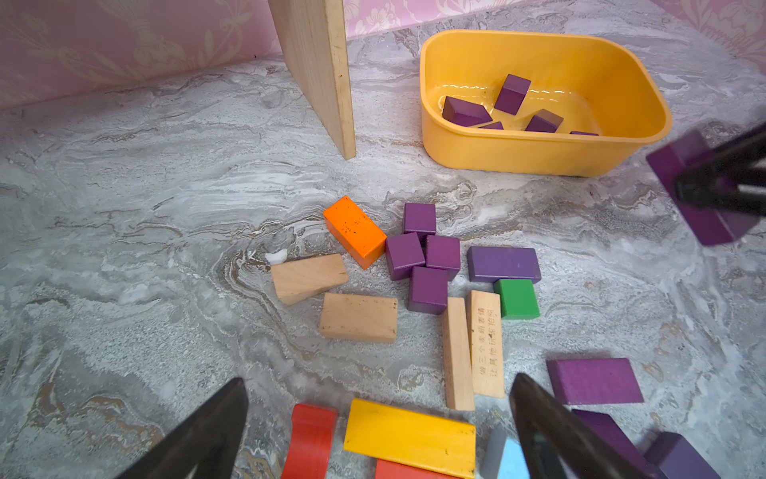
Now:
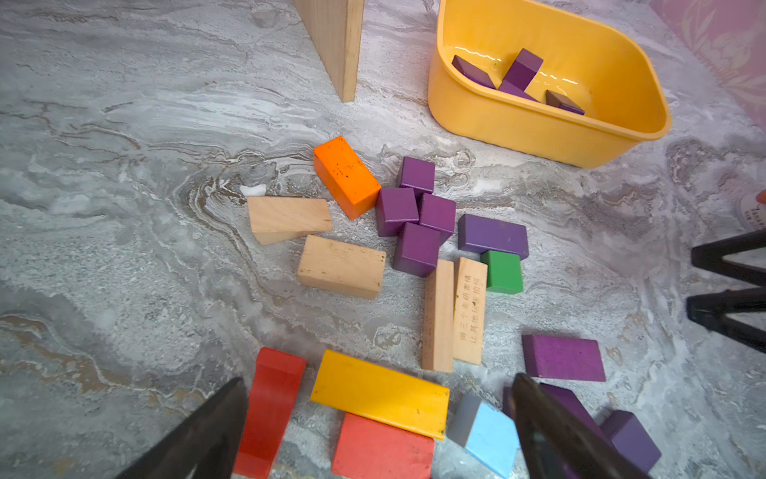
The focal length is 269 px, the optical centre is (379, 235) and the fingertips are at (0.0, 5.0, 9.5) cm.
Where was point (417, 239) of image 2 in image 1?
[425, 282]
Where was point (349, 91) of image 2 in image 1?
[350, 150]
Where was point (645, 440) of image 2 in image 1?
[699, 462]
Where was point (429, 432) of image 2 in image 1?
[459, 472]
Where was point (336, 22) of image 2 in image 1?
[330, 97]
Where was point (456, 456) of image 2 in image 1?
out of view
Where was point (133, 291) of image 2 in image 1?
[187, 363]
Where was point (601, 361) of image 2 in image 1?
[636, 380]
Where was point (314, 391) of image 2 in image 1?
[347, 440]
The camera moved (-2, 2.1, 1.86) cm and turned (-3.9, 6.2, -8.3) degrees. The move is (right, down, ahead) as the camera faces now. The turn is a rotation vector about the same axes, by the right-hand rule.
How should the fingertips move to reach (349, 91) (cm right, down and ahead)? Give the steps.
In image 1: (350, 150)
Lens distortion: small, but non-square pixels can throw off triangulation
Depth ≈ 27.9 cm
Right of the camera ≈ -3.1 cm
Down from the camera ≈ -14.0 cm
Offset = (right, down, depth) - fingertips = (-3.1, -14.0, 27.9) - (0.0, 5.0, 9.5) = (-3.1, -19.0, 18.4) cm
Would closing now pinch that exact spot? no
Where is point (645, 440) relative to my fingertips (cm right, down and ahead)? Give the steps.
In image 1: (699, 462)
Lens distortion: small
With the camera's turn undone = (699, 462) rotated by (3.9, -6.2, 8.3) degrees = (595, 446)
Shift in x = 595 - 645 = -50 px
Pixels from centre = 595 - 379 = 216 px
Depth = (focal length · move right - pixels from centre · move ahead) / shift = (269 · (-2) - 216 · 1.86) / (-50) = (-538 - 401.76) / (-50) = -939.76 / (-50) = 18.8 cm
Right of the camera ≈ 18.7 cm
Down from the camera ≈ 13.5 cm
Offset = (right, down, depth) - fingertips = (18.7, 13.5, 18.8) - (0.0, 5.0, 9.5) = (18.7, 8.5, 9.3) cm
Would closing now pinch that exact spot? no
